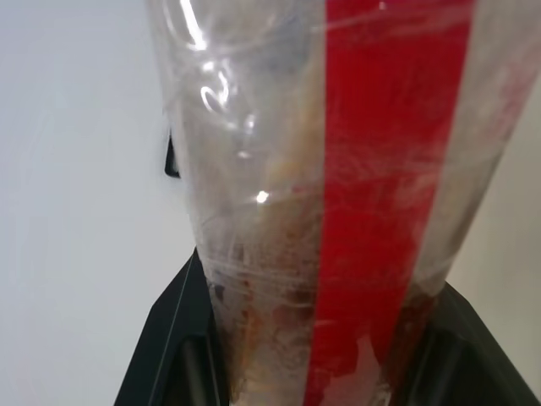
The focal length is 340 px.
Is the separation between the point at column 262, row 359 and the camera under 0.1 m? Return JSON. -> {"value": true}
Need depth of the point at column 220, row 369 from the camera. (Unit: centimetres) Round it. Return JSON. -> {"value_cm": 6}
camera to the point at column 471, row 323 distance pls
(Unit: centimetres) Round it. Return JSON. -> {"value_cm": 7}
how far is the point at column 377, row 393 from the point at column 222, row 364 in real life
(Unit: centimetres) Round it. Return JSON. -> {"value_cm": 3}
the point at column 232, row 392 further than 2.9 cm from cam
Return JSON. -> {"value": true}
